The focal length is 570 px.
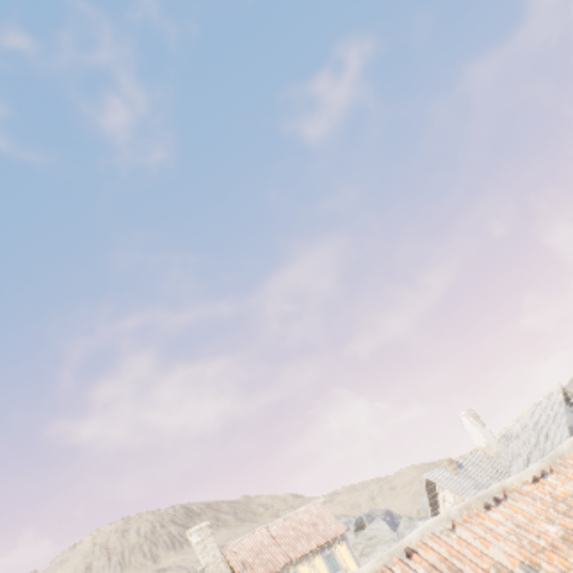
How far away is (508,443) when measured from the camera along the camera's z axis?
32589 millimetres

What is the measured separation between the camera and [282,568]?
32.4 metres

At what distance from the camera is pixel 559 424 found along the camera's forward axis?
28373 mm

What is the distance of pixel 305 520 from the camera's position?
118 feet

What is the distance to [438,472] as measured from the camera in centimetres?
3200

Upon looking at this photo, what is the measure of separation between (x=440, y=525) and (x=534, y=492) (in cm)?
146

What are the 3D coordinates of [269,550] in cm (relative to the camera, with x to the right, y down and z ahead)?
(-87, 1635, 3377)

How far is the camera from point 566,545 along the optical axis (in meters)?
5.75

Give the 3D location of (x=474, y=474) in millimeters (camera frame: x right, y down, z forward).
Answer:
(11264, 11365, 31478)

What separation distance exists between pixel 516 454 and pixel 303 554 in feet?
46.3

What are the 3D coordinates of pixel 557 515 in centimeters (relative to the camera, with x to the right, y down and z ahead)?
(341, 290, 637)

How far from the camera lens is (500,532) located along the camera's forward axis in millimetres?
6328

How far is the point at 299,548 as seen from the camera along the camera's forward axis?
1313 inches

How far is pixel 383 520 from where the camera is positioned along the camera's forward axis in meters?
73.9
